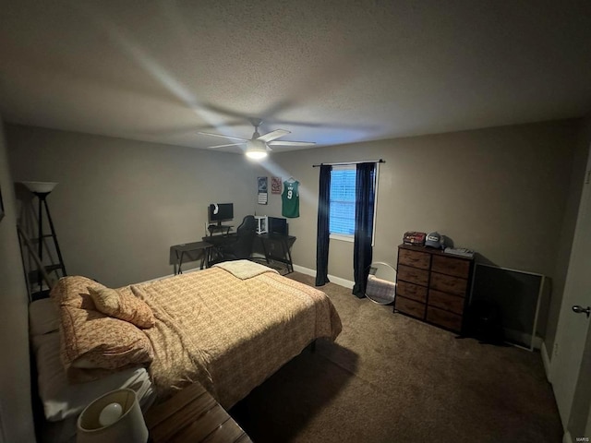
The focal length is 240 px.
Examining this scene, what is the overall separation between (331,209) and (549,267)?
270 cm

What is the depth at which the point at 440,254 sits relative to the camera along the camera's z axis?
274 centimetres

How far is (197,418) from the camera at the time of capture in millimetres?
1176

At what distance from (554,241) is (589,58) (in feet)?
6.27

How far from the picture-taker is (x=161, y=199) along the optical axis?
394 cm

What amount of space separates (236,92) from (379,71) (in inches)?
38.4

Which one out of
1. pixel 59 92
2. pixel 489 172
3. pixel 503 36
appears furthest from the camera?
pixel 489 172

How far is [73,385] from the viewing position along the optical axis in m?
1.19

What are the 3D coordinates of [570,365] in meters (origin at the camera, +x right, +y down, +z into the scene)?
(1.95, 1.02, 1.67)

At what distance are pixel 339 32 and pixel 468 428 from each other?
2595 mm

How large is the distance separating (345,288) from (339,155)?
2.22 m

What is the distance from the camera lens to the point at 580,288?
66.8 inches

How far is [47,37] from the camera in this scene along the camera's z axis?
1080 mm

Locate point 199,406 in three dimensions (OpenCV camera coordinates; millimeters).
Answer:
(-500, 969, 1233)

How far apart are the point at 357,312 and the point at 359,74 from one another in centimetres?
282

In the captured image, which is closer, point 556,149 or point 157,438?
point 157,438

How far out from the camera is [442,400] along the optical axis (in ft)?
6.19

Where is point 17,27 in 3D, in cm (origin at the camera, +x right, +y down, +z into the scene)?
(-119, -83, 101)

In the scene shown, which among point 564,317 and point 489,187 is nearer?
point 564,317

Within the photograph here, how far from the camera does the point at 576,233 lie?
6.30 ft

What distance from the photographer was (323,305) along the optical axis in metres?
2.30

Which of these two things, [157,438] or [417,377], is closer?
[157,438]

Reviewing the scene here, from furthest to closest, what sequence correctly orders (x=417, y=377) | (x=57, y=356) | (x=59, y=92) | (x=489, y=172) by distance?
(x=489, y=172) > (x=417, y=377) > (x=59, y=92) > (x=57, y=356)
